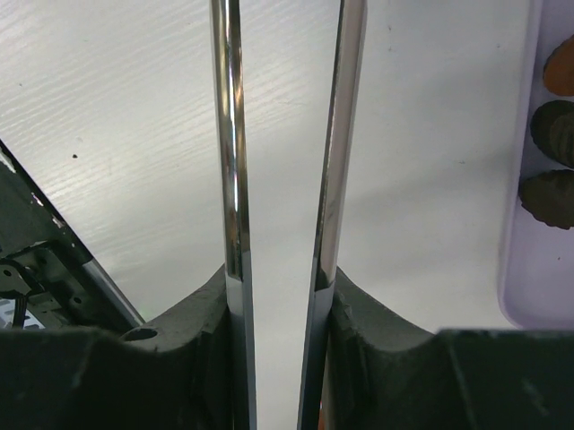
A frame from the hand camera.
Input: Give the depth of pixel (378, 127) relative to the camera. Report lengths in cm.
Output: Approx. 19.8 centimetres.
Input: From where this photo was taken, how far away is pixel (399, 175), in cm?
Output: Approx. 20.9 centimetres.
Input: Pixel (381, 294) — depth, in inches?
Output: Approx. 10.0 inches.
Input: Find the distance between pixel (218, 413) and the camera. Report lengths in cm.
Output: Approx. 7.2 centimetres.
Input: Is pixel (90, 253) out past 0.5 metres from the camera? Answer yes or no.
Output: No.
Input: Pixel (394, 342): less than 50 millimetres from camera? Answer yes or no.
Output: No.
